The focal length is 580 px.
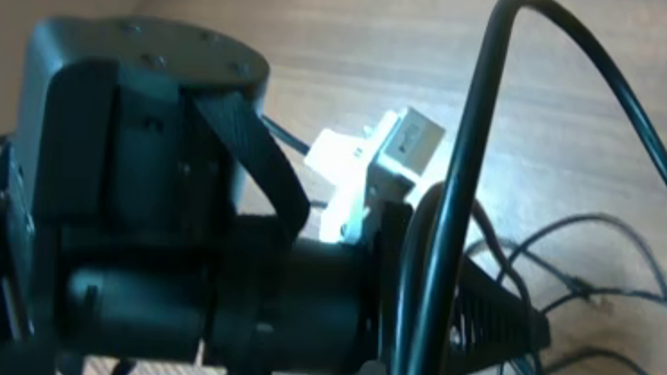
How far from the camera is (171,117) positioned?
0.592ft

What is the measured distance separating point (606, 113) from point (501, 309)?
0.19 meters

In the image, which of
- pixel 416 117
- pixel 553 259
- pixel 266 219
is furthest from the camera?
pixel 553 259

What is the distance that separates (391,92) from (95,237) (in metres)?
0.34

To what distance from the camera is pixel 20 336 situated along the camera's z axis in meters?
0.19

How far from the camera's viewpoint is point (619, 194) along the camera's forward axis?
1.130 feet

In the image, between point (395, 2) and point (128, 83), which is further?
point (395, 2)

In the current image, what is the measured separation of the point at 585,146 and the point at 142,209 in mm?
292

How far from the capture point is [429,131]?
0.27 m

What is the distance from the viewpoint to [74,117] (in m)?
0.17

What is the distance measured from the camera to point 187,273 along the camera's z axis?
21.1 cm

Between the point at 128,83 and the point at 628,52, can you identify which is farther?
the point at 628,52

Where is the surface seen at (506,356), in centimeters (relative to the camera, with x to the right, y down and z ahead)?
(7.5, 7.2, 24.4)

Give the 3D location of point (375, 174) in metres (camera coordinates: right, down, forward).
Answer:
(0.019, -0.006, 0.260)

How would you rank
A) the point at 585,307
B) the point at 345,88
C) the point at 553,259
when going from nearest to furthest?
the point at 585,307 < the point at 553,259 < the point at 345,88

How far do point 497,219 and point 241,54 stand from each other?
0.24 meters

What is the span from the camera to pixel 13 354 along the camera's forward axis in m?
0.18

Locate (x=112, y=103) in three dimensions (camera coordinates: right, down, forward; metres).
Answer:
(-0.064, -0.025, 0.177)

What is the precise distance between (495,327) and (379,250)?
6.8 centimetres

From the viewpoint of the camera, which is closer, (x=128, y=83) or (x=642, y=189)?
(x=128, y=83)

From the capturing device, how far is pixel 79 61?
168 millimetres

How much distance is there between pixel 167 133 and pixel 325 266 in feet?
0.26

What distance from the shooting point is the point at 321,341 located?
0.722 feet
